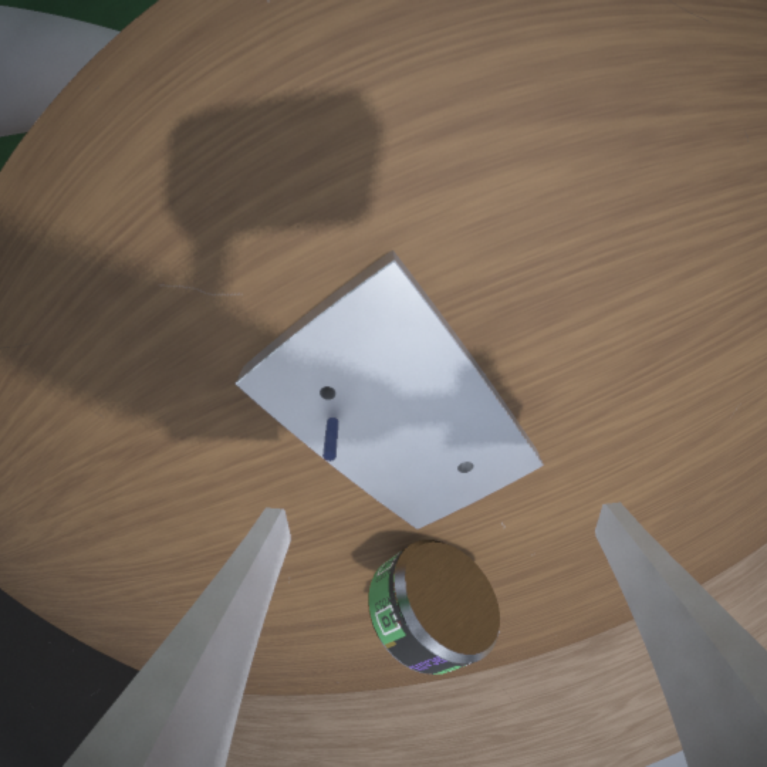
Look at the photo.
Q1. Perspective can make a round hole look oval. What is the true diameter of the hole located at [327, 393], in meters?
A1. about 0.007 meters

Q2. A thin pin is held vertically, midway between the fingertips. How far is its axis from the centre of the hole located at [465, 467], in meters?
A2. about 0.034 meters

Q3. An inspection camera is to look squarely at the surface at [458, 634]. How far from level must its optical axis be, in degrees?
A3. about 0°

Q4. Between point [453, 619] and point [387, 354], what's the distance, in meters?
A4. about 0.155 meters

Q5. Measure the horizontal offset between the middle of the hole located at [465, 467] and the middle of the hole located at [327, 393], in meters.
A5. about 0.076 meters

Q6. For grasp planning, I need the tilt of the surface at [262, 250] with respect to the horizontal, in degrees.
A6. about 0°

